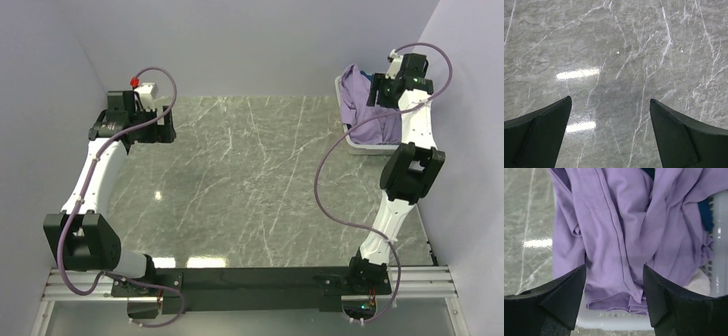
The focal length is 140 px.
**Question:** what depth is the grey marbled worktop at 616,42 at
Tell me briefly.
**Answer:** From the viewpoint of this photo, the grey marbled worktop at 616,42 is 34.9cm away.

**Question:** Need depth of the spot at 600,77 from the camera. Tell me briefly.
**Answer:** Relative to the camera, the spot at 600,77 sits at a depth of 34.7cm.

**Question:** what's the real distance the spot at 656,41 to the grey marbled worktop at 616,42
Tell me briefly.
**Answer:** The Euclidean distance from the spot at 656,41 to the grey marbled worktop at 616,42 measures 10.7cm.

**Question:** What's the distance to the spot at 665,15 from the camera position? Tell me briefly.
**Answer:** In camera coordinates, the spot at 665,15 has a depth of 36.3cm.

